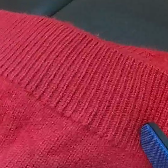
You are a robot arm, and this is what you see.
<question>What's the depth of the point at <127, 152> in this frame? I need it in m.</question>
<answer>0.110 m.</answer>
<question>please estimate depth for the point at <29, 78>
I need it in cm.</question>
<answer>14.1 cm from the camera.</answer>
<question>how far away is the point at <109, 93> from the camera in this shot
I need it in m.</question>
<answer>The camera is 0.136 m from the point at <109, 93>.</answer>
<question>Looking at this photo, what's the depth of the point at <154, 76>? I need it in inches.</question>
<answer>I'd say 5.6 in.</answer>
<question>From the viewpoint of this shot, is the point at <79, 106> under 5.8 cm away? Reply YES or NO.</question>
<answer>NO</answer>
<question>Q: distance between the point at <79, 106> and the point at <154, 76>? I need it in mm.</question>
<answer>Around 64 mm.</answer>
